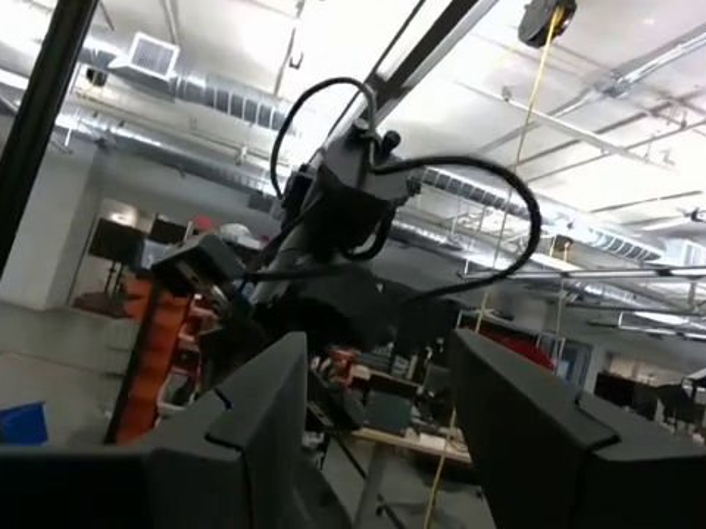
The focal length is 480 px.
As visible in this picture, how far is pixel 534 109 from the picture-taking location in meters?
3.555

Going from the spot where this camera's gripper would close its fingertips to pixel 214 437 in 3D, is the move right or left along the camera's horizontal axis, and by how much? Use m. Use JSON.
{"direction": "left", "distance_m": 0.022}

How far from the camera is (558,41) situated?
2.828m

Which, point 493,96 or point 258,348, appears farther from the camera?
point 493,96

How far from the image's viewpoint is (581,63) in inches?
116.09

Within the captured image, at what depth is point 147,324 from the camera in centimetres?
260.2

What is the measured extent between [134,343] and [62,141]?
3.882 meters

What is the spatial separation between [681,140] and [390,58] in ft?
8.599

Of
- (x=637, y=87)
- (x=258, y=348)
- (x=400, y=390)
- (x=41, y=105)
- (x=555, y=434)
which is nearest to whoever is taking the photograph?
(x=555, y=434)

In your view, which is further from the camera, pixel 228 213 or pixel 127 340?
pixel 228 213

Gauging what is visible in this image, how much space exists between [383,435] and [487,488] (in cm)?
240.0

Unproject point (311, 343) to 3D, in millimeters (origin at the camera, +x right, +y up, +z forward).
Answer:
(-30, -55, 332)

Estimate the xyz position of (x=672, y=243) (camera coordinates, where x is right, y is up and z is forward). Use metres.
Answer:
(3.296, 0.220, 5.028)

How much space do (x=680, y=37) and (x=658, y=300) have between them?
156.07 inches

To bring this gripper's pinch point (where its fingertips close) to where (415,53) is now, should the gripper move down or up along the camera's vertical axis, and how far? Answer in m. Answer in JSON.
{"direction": "up", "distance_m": 0.854}

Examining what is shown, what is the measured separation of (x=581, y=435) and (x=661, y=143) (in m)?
4.208

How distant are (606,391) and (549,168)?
9.176ft

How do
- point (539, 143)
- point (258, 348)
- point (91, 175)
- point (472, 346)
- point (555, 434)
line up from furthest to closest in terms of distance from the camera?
point (91, 175) → point (539, 143) → point (258, 348) → point (472, 346) → point (555, 434)

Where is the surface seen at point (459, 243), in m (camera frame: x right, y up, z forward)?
(1.234, 0.248, 5.607)

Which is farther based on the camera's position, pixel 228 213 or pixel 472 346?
pixel 228 213

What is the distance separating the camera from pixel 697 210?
14.093ft

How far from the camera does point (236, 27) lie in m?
3.354

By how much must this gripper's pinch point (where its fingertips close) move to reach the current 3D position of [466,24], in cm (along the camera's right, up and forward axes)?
(38.7, 85.2, 155.0)

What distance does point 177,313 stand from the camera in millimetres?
2593

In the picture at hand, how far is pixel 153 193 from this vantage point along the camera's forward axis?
534.5 centimetres

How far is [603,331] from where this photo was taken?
19.151ft

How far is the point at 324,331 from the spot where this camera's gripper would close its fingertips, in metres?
0.225
